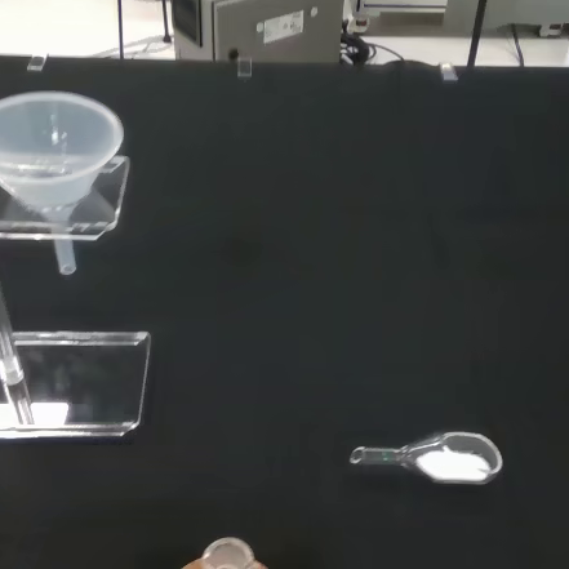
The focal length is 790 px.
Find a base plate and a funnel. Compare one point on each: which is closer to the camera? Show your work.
Base plate: at (85, 376), depth ~ 62.2 cm
Funnel: at (43, 143), depth ~ 49.7 cm
Depths: 49.7 < 62.2
Answer: funnel
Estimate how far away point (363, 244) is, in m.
0.77
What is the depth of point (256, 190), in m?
0.83
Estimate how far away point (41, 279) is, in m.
0.70
